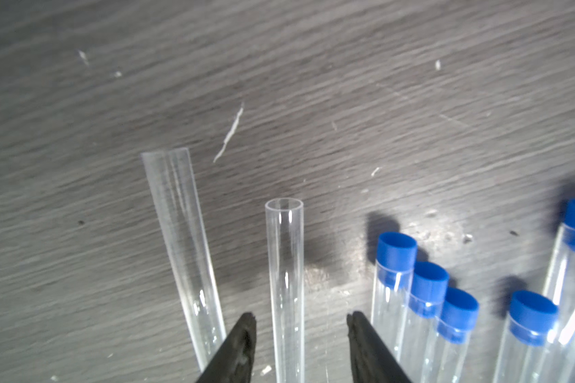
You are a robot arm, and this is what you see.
1. What is the remaining forward travel for the fingers to reach the uncapped test tube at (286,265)? (in meters) A rough figure will do.
About 0.02 m.
2. does the gripper's pointing line pass within 0.03 m of the uncapped test tube
Yes.
